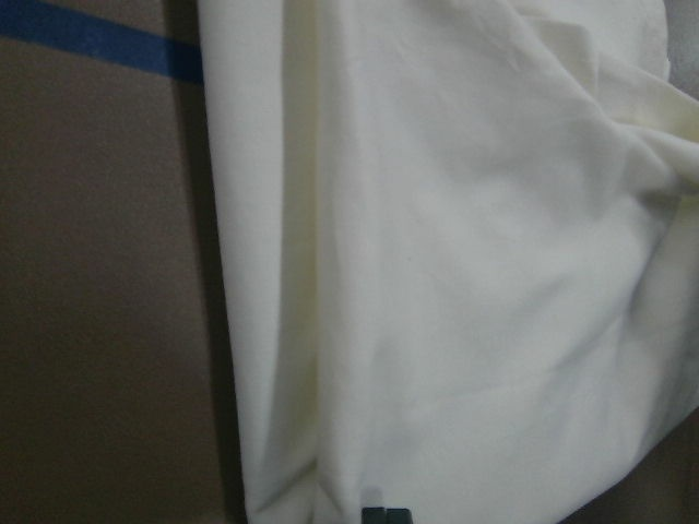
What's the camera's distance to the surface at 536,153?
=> around 206 mm
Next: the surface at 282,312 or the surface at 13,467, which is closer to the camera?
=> the surface at 13,467
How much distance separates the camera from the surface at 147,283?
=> around 127 mm
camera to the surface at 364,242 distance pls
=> around 147 mm
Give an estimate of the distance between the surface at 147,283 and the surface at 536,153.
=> around 157 mm
